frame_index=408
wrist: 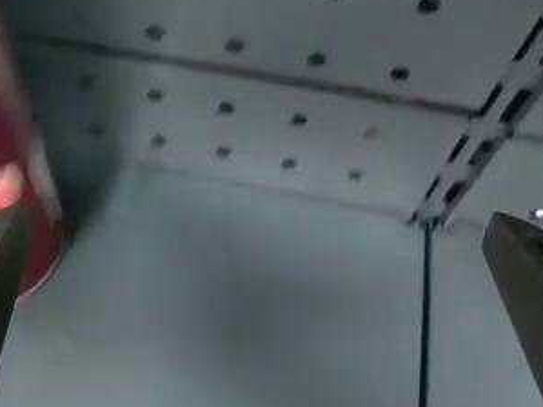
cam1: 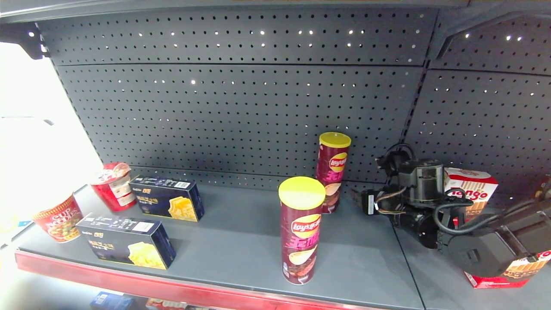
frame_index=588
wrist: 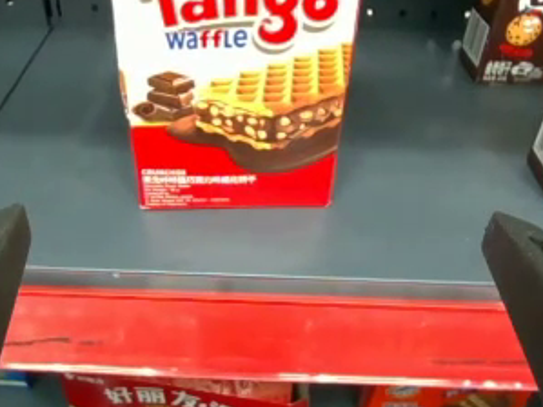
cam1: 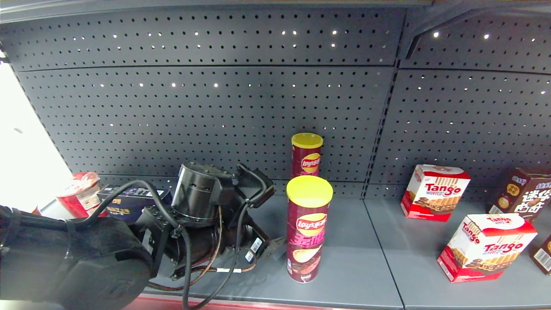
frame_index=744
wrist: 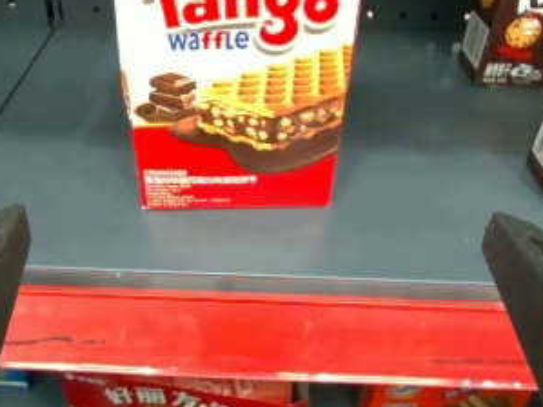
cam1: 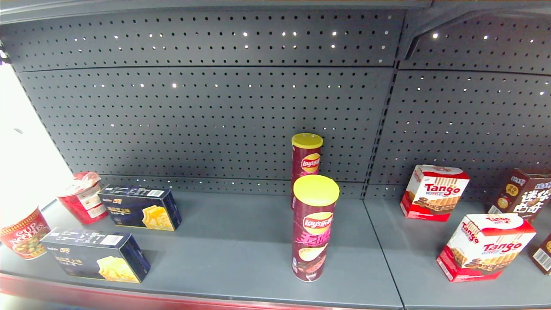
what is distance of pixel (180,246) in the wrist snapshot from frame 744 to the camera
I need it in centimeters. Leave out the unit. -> 26.3
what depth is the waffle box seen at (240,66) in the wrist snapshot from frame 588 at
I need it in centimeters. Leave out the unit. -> 24.5
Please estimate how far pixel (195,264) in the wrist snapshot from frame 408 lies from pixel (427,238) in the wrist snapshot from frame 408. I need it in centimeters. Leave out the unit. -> 9.2
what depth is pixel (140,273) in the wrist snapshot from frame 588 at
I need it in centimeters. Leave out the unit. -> 24.6
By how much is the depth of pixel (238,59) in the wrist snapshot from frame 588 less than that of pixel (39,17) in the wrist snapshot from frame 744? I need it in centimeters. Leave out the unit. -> 21.3
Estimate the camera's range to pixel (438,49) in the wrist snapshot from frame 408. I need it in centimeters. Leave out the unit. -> 18.3
